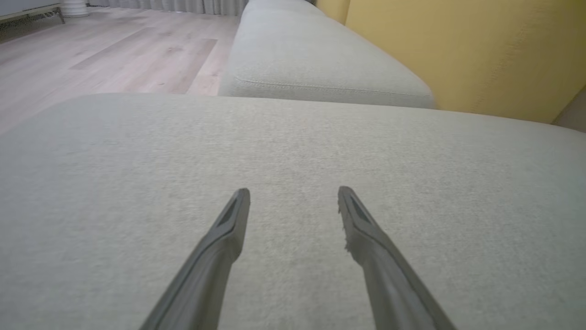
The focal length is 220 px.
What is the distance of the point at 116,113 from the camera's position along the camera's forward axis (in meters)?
0.265

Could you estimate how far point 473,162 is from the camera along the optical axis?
243mm

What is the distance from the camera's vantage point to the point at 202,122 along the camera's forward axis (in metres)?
0.259

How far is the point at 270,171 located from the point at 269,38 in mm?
615

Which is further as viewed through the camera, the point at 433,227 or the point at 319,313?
the point at 433,227

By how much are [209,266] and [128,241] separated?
112 millimetres

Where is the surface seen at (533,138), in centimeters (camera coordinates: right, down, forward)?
(37.0, -5.7, 32.6)

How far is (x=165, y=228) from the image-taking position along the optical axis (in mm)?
151

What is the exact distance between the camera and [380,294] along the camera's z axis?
0.064 m

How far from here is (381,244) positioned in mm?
72

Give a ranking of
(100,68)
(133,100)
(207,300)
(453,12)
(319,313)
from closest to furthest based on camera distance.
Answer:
(207,300) < (319,313) < (133,100) < (453,12) < (100,68)

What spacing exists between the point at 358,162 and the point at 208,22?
3062mm

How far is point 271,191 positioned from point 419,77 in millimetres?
726

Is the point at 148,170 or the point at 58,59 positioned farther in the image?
the point at 58,59

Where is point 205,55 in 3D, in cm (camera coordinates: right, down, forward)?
(-64.5, -88.2, 162.6)

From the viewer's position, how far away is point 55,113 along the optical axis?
0.262 metres

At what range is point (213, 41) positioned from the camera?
1929 mm

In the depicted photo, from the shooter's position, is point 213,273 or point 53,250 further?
point 53,250

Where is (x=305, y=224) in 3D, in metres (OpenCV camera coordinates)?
(0.009, 0.036, 0.163)

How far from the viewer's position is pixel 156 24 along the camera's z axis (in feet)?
7.242

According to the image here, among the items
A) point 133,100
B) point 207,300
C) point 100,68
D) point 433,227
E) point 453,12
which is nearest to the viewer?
point 207,300

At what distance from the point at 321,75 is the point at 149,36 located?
206.1 centimetres

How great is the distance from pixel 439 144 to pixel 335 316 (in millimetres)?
239
